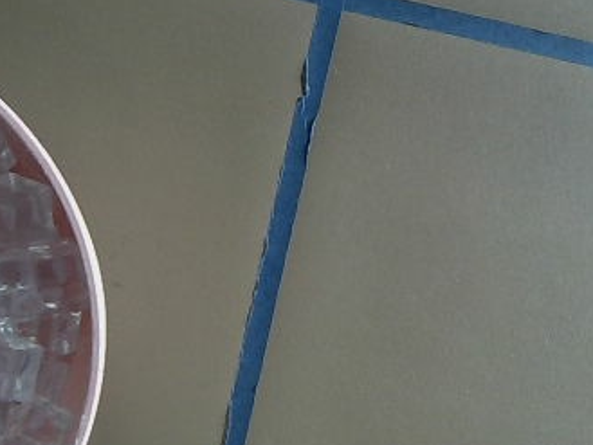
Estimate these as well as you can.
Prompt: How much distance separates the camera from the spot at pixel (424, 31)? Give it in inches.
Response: 14.1 in

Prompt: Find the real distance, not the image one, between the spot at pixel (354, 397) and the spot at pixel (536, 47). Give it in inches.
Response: 6.6 in

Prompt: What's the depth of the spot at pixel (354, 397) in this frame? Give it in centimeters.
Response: 35.6 cm

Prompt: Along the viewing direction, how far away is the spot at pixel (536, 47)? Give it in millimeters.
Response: 358 mm

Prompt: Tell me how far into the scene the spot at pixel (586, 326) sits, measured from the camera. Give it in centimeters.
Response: 35.7 cm

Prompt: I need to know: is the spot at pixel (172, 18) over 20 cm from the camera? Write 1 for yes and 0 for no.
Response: 1

